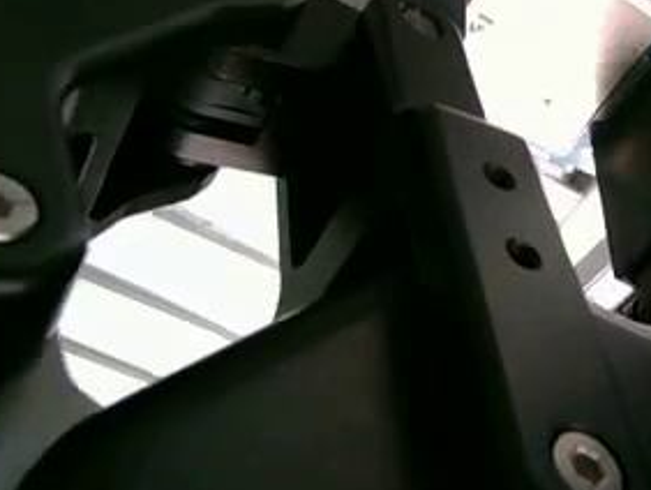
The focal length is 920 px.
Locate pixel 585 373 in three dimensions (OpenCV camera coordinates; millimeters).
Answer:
(22, 11, 75)

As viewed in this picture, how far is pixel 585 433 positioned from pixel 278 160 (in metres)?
0.059

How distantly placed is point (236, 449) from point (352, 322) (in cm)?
1.7

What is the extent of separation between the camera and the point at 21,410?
0.239 ft

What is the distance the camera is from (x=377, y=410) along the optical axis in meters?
0.074

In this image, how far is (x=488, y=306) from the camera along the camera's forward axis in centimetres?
7.6

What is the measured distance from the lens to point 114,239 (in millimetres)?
303

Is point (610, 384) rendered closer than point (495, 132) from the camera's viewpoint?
Yes

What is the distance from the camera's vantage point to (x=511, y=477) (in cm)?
6.4

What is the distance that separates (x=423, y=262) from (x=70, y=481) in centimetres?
3.6

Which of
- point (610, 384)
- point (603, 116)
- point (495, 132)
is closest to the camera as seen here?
point (610, 384)

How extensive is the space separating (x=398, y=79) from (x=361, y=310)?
0.031 m

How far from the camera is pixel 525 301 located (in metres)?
0.078

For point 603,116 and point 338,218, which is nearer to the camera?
point 338,218

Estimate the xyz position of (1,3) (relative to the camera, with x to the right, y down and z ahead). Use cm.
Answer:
(-2.9, -2.2, 8.9)

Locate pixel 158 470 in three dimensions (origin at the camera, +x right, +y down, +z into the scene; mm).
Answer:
(-11, 15, 64)

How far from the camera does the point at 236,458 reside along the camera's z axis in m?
0.067

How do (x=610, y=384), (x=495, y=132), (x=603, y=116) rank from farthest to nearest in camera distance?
(x=603, y=116), (x=495, y=132), (x=610, y=384)

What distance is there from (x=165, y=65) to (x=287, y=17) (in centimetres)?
1.7

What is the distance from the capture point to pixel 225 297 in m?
0.314

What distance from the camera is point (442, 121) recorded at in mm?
93
